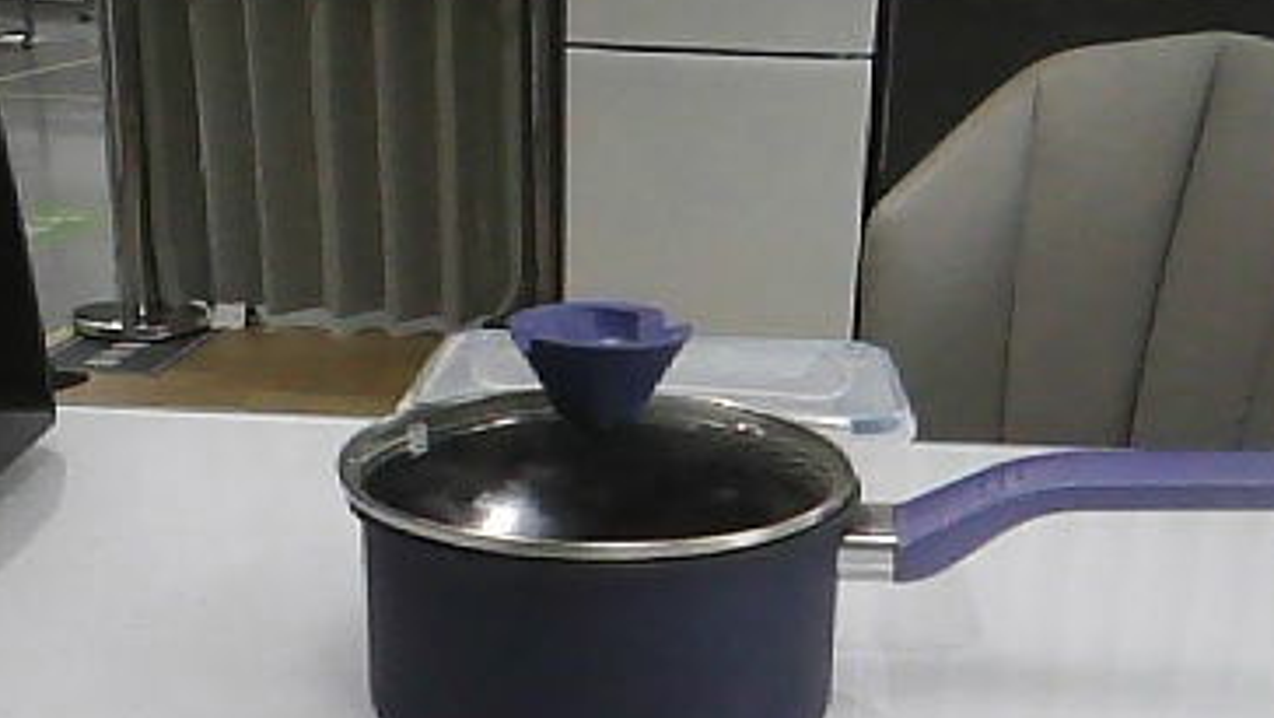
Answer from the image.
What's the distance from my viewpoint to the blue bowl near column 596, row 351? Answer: 547 millimetres
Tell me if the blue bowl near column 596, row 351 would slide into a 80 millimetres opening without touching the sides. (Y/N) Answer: Y
